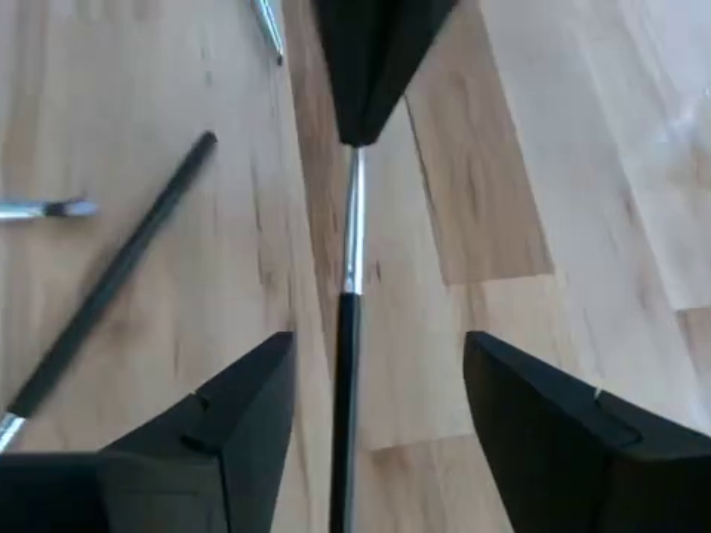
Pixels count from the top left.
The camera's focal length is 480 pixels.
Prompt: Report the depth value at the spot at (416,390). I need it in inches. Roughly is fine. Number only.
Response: 6

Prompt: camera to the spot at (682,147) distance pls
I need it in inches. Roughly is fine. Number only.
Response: 8

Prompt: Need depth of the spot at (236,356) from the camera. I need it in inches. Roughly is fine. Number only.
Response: 6

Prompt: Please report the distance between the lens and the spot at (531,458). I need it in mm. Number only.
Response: 78

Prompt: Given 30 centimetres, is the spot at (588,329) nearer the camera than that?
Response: yes

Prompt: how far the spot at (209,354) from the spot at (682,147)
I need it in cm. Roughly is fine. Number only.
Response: 21

